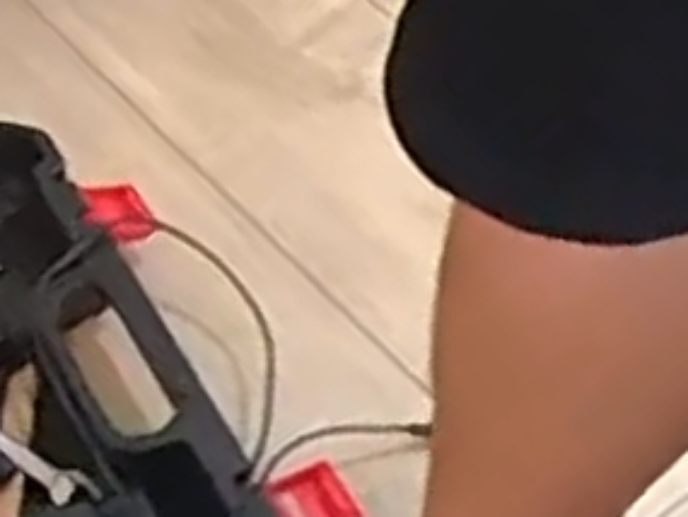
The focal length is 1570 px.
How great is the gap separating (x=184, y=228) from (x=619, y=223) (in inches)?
25.81

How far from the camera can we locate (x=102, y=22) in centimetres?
110.3

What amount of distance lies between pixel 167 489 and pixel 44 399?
0.10 m

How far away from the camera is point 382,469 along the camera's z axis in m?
0.86

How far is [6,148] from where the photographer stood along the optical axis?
96.3cm

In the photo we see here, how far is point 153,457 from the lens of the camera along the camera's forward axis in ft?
2.58

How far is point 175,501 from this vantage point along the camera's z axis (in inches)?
30.56

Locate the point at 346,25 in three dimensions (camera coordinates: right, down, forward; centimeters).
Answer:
(0.1, -16.6, 112.6)

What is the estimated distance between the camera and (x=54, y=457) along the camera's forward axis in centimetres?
81.5

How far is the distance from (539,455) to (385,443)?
17.00 inches

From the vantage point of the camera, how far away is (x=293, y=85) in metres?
1.08

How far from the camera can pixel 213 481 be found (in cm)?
78.0

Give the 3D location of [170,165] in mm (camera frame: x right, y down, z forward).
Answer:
(-112, -60, 1008)

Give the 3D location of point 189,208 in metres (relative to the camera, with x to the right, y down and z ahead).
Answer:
(-0.096, -0.031, 0.974)

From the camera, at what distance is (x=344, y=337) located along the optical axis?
88.2 cm
